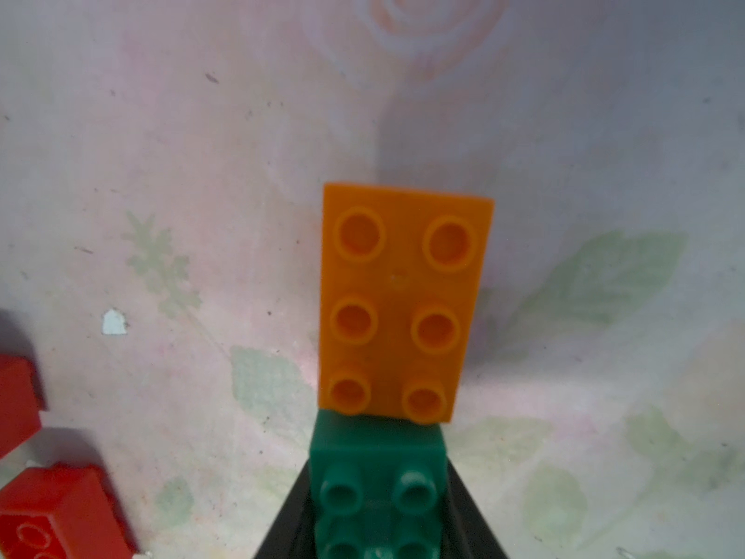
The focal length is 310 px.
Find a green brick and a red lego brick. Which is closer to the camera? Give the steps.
Green brick: pixel (375, 459), depth ≈ 7.2 cm
Red lego brick: pixel (50, 517), depth ≈ 12.0 cm
Depths: 7.2 < 12.0
Closer: green brick
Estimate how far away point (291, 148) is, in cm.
9.4
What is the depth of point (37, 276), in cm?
11.3
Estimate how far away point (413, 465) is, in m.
0.072
